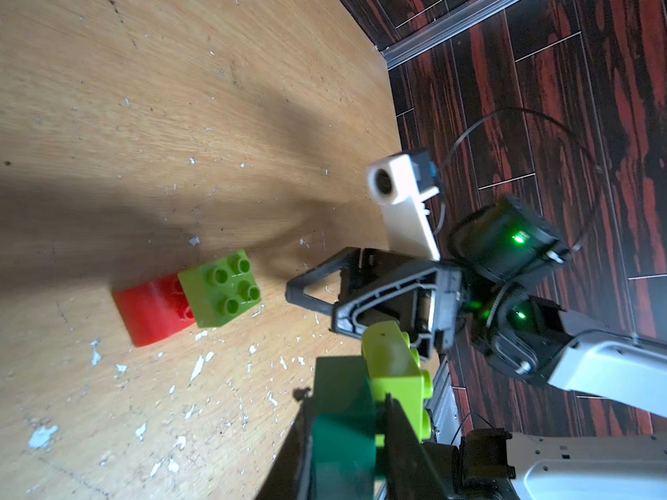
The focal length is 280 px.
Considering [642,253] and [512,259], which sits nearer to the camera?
[512,259]

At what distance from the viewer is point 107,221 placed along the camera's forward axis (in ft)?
0.545

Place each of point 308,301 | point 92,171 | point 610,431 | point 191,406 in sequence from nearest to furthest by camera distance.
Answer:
point 92,171
point 191,406
point 308,301
point 610,431

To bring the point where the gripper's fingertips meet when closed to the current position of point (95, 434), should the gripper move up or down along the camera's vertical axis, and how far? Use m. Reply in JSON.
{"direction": "down", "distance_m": 0.037}

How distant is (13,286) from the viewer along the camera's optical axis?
13.3 cm

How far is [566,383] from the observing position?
0.823ft

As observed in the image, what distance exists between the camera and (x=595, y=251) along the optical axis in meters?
0.529

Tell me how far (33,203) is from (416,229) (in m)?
0.225

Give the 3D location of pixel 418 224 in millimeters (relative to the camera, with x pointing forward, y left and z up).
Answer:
(215, -66, 18)

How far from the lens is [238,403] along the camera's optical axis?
215 mm

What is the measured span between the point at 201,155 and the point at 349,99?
330 millimetres

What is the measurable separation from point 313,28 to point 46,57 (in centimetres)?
34.7

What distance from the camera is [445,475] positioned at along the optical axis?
39.6cm

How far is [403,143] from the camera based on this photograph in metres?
0.721

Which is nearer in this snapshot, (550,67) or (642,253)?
(642,253)

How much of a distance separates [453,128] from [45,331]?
732mm

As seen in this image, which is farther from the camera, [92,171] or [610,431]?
[610,431]

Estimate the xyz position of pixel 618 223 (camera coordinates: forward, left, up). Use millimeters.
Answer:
(508, -541, 48)

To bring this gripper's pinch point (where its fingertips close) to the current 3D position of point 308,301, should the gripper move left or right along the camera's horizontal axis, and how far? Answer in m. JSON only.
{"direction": "left", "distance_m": 0.024}

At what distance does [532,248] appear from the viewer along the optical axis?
22.2 cm

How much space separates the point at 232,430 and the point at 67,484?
0.297ft

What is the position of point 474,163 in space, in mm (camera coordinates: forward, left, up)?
(634, -326, 186)

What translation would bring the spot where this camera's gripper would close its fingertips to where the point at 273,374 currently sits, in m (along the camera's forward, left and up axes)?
(0.153, 0.056, -0.051)

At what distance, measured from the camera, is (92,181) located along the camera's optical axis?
16.3 cm

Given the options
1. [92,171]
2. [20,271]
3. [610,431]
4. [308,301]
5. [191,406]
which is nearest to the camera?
[20,271]

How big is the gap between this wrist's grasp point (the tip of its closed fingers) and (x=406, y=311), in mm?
118

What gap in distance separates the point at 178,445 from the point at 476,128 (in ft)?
2.368
